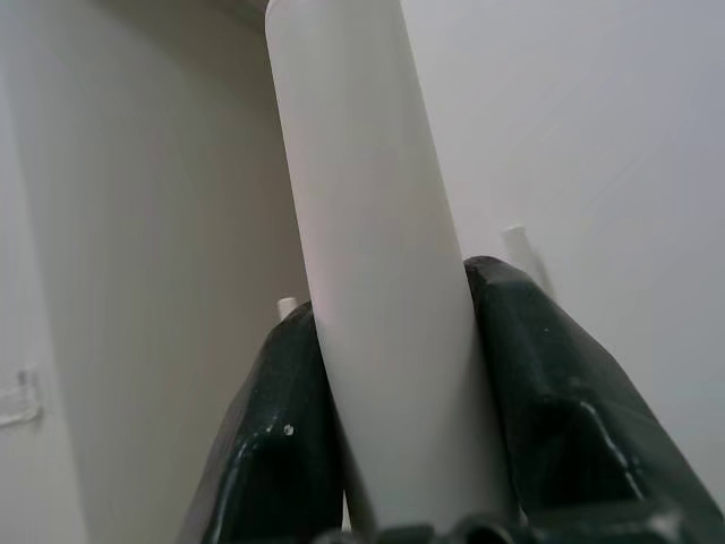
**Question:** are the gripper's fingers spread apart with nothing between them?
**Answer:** no, they're closed around something.

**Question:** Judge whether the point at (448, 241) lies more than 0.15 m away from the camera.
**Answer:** No.

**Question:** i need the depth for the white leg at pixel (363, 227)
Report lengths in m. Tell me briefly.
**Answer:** About 0.070 m from the camera.

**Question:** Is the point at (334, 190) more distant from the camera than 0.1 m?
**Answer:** No.

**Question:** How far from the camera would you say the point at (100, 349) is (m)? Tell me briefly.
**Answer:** Roughly 0.787 m from the viewpoint.

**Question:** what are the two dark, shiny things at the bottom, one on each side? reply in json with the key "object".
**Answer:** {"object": "gripper fingers"}

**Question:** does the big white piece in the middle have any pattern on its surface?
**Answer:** no, its surface looks smooth and plain.

